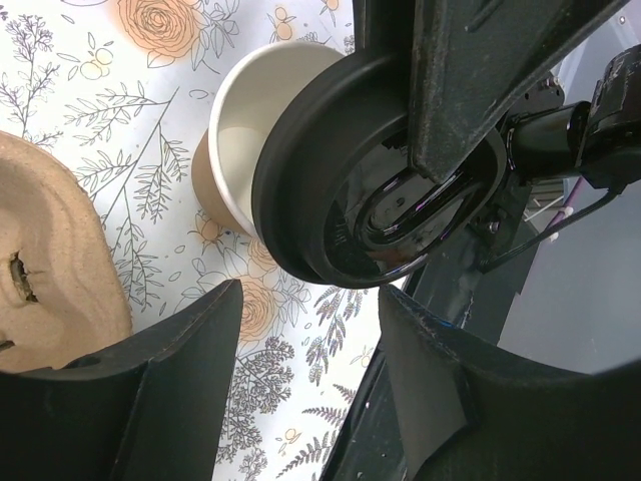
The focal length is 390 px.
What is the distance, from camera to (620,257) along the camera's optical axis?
49.6 cm

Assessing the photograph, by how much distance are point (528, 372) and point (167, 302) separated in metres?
0.192

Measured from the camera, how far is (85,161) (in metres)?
0.197

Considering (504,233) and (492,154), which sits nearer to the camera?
(492,154)

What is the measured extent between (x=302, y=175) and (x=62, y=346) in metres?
0.125

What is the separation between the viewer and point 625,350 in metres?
0.508

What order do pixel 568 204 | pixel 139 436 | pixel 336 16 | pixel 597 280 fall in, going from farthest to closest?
1. pixel 597 280
2. pixel 568 204
3. pixel 336 16
4. pixel 139 436

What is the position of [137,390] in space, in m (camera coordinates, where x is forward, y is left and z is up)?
(0.063, 0.028, -0.024)

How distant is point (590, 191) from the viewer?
45.1cm

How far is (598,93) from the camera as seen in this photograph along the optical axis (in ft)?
0.943

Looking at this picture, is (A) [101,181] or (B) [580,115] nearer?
(A) [101,181]

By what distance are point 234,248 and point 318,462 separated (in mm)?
161

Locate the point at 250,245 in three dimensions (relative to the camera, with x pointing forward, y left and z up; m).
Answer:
(0.243, 0.038, 0.000)

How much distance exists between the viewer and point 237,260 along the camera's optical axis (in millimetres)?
239

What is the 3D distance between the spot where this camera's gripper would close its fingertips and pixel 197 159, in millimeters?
104

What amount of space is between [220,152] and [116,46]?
75 millimetres

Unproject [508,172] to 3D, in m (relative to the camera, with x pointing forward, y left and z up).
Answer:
(0.363, -0.182, 0.066)

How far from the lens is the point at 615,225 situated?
1.600ft

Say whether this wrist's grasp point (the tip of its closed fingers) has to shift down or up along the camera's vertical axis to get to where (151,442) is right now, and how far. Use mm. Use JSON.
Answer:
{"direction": "down", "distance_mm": 17}

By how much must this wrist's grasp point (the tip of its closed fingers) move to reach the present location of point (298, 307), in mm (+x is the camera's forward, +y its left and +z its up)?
(111, 8, -24)

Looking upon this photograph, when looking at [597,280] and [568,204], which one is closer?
[568,204]

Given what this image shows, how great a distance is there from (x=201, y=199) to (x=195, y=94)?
0.063 m

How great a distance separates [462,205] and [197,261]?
14.9cm

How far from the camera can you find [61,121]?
192 millimetres

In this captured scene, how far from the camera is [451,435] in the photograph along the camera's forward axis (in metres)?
0.072

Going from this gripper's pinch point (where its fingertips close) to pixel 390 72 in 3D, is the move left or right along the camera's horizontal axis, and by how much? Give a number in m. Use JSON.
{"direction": "right", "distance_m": 0.022}

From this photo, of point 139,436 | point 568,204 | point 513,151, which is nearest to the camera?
point 139,436
